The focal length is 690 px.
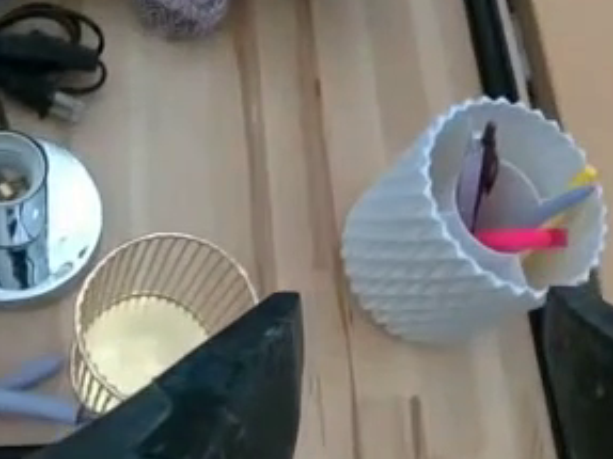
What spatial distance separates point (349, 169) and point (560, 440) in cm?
23.5

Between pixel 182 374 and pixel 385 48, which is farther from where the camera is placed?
pixel 385 48

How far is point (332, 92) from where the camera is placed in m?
0.492

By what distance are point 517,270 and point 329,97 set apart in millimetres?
192

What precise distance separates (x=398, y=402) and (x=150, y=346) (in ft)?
0.509

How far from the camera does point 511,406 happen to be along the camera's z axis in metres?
0.459

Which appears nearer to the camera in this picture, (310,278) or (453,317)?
(453,317)

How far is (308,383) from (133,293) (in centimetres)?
11.8

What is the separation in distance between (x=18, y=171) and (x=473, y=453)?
313 mm

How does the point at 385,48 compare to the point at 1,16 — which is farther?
the point at 385,48

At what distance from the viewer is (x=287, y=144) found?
46.7 cm

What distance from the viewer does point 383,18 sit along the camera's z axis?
531 mm

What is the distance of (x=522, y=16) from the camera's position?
0.604 m

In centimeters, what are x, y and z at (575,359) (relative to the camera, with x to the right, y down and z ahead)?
(3.6, 1.8, 9.1)

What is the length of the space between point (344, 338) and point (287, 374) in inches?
13.69

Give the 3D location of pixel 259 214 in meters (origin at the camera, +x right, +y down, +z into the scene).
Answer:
(-0.029, -0.010, 0.444)

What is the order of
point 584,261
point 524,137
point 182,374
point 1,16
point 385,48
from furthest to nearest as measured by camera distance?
point 385,48 > point 1,16 > point 524,137 > point 584,261 > point 182,374

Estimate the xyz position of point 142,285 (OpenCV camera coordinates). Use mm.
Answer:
(-83, 28, 363)

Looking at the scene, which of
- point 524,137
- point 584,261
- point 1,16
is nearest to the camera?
point 584,261

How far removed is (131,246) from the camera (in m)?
0.313

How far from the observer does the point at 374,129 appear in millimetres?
494

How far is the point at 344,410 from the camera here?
0.421m

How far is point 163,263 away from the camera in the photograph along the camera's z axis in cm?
34.3
